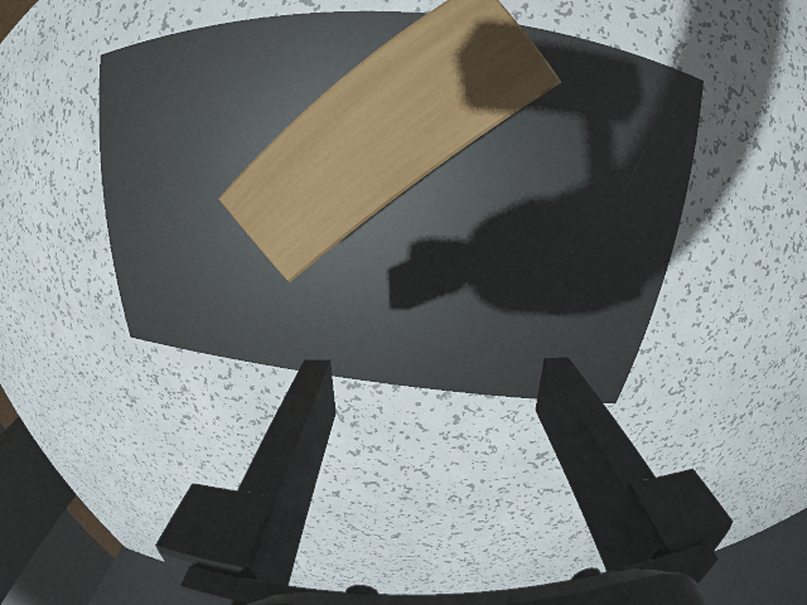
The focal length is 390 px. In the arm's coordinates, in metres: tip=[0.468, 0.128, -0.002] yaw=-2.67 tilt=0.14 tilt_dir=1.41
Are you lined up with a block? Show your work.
Block: at (386, 129)
Going straight down, the gripper lands at: (440, 298)
Gap right in the image ≈ -0.021 m
Gap up in the image ≈ 0.089 m
Image right, in the arm's axes = (cos(yaw), sin(yaw)) = (cos(-2.67), sin(-2.67)) = (-0.891, -0.454)
Image up, in the arm's axes = (-sin(yaw), cos(yaw)) = (0.454, -0.891)
Move = gap right × image right + gap up × image up = -0.021 × (-0.891, -0.454) + 0.089 × (0.454, -0.891) = (0.059, -0.070) m
New position = tip + move = (0.468, 0.128) + (0.059, -0.070) = (0.527, 0.058) m
Distance to move = √(0.059² + (-0.070)²) = 0.092 m
Lined up (within 0.02 m)? 0.092 ≥ 0.02, so no
